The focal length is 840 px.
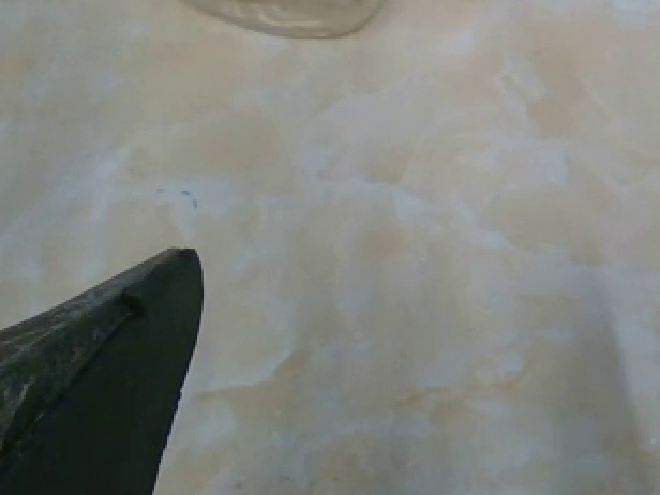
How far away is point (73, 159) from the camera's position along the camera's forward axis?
23.6 cm

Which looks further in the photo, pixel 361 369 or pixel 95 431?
pixel 361 369

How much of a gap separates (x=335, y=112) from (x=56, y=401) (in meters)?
0.138

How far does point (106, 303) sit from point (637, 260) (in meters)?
0.133

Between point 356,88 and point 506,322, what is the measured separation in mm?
78

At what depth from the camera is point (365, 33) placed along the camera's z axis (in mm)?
241

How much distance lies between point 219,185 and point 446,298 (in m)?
0.067

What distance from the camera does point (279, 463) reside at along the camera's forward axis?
197 mm

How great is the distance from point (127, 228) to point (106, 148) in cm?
2.6

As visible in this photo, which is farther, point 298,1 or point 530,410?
point 298,1

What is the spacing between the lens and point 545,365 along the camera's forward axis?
0.196 meters

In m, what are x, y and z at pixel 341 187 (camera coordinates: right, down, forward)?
(0.004, -0.016, 0.222)

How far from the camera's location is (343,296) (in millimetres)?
210

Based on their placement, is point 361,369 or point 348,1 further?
point 348,1

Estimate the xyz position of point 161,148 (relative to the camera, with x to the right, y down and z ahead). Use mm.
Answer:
(-44, -27, 234)

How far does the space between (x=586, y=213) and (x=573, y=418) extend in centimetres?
5.3

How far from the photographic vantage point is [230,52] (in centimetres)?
24.4

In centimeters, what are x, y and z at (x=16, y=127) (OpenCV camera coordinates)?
(-8.4, -3.3, 24.3)

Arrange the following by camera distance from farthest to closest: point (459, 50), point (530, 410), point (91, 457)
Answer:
point (459, 50)
point (530, 410)
point (91, 457)

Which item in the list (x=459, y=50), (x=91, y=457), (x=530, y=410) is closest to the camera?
(x=91, y=457)

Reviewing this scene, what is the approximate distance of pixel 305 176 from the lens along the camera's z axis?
0.225 m

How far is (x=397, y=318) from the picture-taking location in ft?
0.675

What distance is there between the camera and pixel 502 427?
0.630 ft
